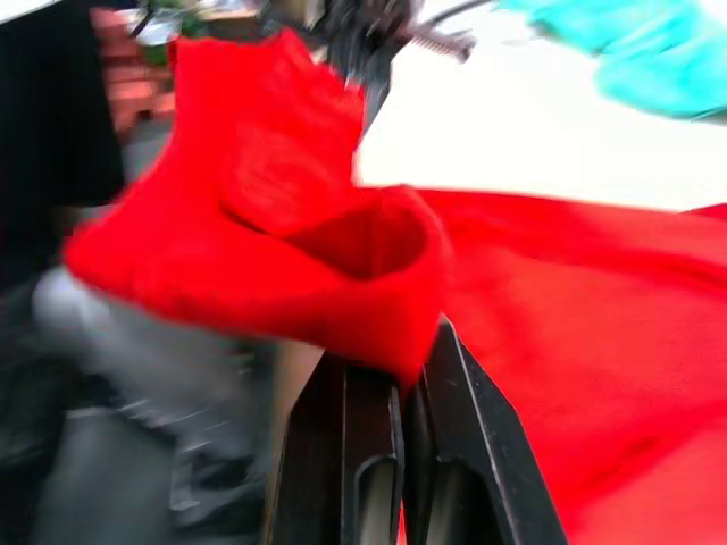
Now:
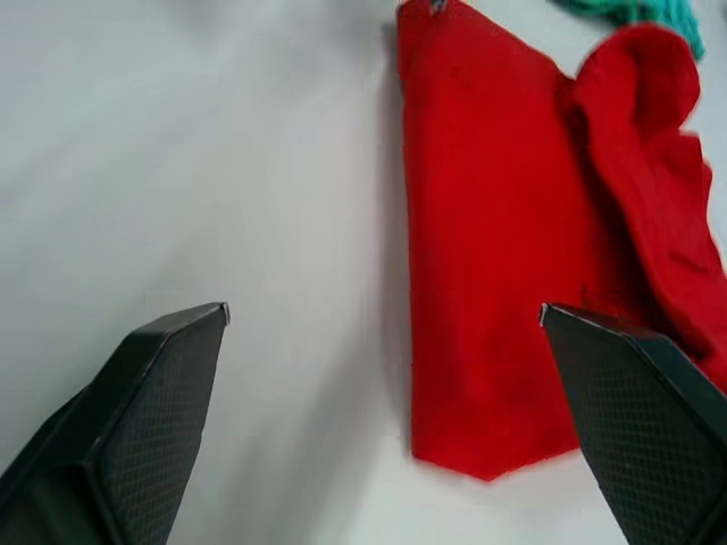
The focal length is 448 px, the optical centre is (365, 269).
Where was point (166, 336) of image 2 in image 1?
on the gripper
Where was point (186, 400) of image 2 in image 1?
on the gripper
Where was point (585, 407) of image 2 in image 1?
on the gripper
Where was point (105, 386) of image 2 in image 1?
on the gripper
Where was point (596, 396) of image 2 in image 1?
on the gripper
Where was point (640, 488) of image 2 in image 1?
on the gripper
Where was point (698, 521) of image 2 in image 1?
on the gripper
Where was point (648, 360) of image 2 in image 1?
on the gripper
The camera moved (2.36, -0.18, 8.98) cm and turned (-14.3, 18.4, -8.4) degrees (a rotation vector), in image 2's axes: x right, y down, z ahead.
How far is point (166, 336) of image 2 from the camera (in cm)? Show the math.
Same point in image 1: it moves with the camera, so can't triangulate
Depth by eye ≈ 7.2 cm
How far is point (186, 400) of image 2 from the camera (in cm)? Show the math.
Same point in image 1: it moves with the camera, so can't triangulate
Depth by eye ≈ 7.7 cm
